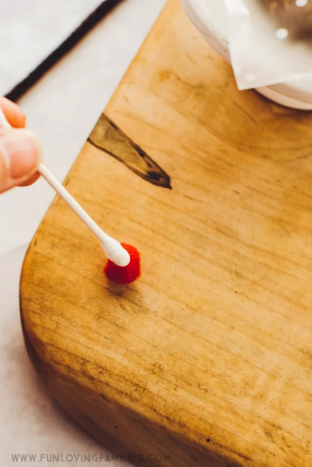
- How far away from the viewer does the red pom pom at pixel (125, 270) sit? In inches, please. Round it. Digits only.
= 8
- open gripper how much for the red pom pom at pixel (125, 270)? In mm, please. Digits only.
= 12
